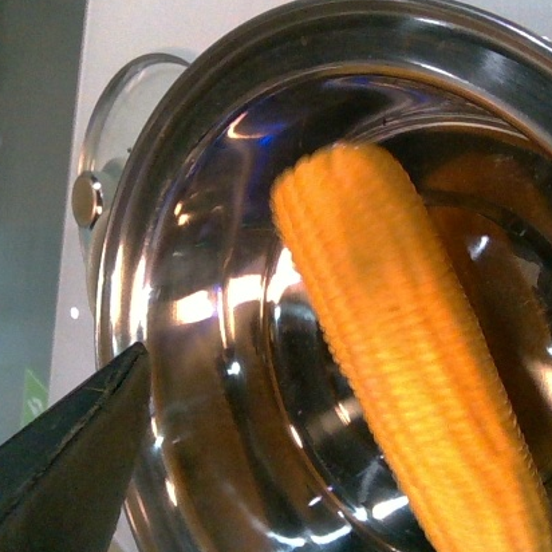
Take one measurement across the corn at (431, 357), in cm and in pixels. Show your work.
Physical span ≈ 4.9 cm
Endpoints: (354, 391), (483, 335)
Span in pixels = √((483 − 354)² + (391 − 335)²) = 141 px
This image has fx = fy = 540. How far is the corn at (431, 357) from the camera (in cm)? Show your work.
Depth = focal length × physical span ÷ span in pixels = 540 × 4.9 ÷ 141 = 18.8 cm
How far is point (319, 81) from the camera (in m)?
0.165
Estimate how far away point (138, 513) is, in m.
0.208
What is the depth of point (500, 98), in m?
0.118
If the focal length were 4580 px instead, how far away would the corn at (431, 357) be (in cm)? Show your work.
Depth = focal length × physical span ÷ span in pixels = 4580 × 4.9 ÷ 141 = 159.2 cm
